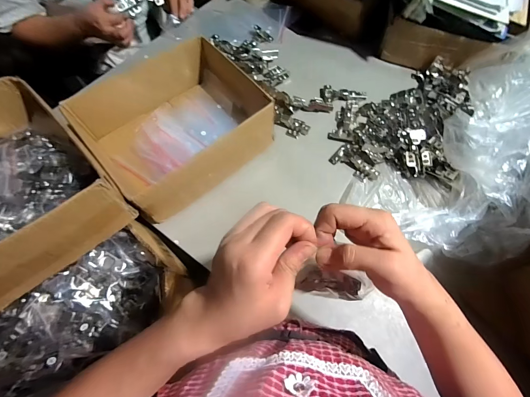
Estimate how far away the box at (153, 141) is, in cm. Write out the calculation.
Edge pixels: (106, 174), (243, 72)
Actual span ≈ 35.2 cm
Span in pixels = sqrt((243 - 106)^2 + (174 - 72)^2) = 171 px
Focal length ≈ 280 px
Distance = focal length * actual span / span in pixels = 280 * 35.2 / 171 = 57.6 cm
